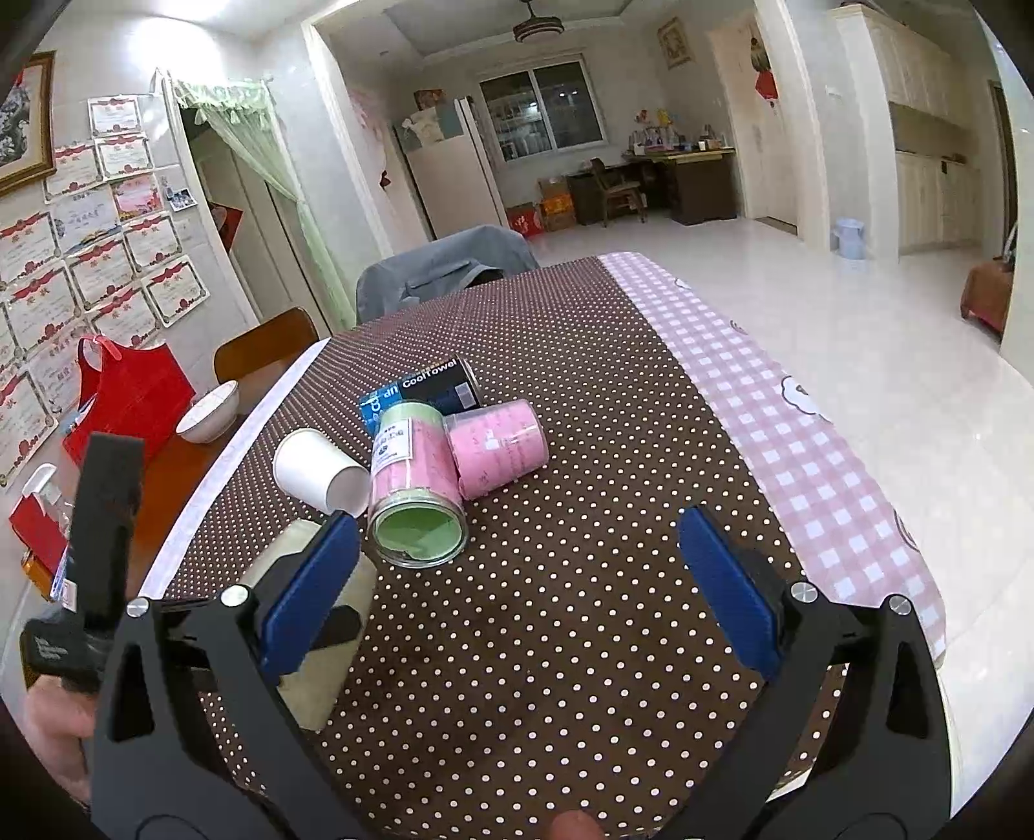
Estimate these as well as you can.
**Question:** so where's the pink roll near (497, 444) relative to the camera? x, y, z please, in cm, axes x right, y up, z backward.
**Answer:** (-1.6, -3.1, -28.2)

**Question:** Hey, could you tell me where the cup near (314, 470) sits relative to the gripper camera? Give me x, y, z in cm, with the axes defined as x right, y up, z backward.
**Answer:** (-17.5, -6.0, -30.7)

